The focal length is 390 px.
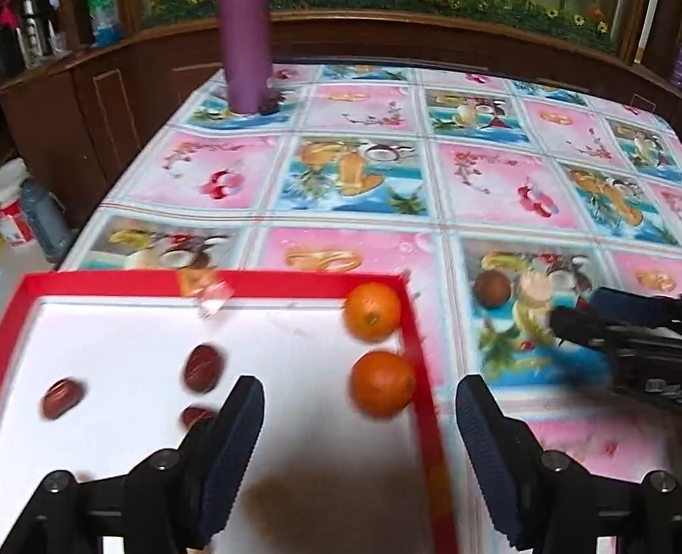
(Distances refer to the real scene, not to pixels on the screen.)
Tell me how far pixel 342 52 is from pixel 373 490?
1206mm

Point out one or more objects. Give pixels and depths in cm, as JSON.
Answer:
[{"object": "red-rimmed white tray", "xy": [424, 397], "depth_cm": 17.7}, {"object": "purple bottle", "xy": [242, 26], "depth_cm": 35.7}]

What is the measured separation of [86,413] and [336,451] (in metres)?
0.140

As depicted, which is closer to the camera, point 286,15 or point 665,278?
point 665,278

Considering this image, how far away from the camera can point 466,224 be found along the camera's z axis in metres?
0.296

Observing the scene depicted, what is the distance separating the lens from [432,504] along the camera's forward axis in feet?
0.490

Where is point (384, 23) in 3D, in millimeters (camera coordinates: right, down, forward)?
(123, -764, 997)

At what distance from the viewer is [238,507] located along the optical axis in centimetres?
15.4

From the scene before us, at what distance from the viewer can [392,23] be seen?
3.268ft

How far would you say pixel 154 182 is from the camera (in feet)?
1.071

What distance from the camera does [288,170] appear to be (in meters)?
0.344

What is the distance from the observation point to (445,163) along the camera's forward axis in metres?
0.358

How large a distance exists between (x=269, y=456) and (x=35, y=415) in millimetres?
147

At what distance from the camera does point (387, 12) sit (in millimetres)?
1007

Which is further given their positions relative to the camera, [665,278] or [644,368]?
[665,278]

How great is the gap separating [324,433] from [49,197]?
152.8cm

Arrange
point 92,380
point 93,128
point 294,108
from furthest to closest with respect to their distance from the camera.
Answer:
point 93,128 → point 294,108 → point 92,380

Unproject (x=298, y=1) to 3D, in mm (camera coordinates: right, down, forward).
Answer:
(-141, -861, 999)
